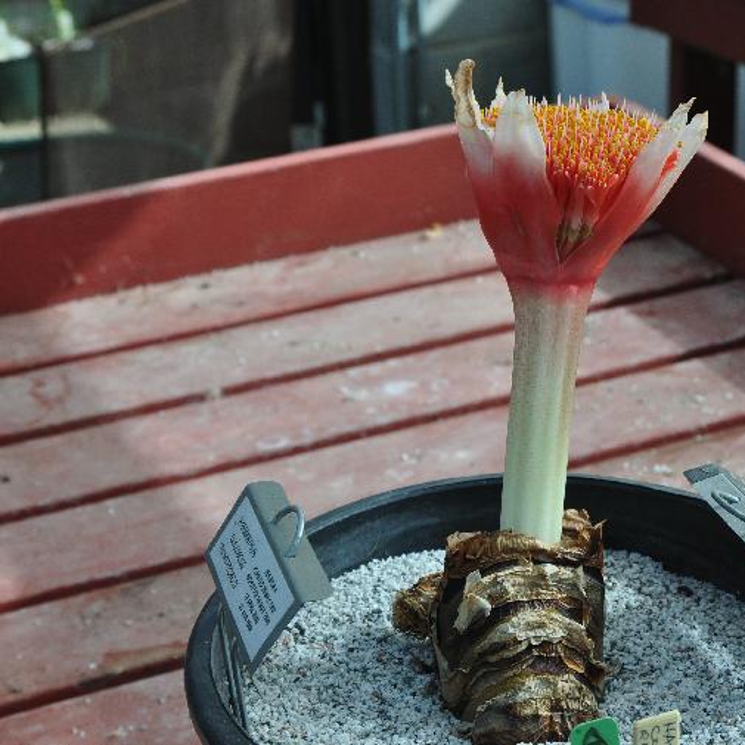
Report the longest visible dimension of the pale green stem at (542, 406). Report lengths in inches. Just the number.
3.3
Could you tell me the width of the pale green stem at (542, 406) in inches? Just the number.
0.8
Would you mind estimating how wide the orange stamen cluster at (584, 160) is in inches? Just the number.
2.0
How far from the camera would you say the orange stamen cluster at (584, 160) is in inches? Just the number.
32.7
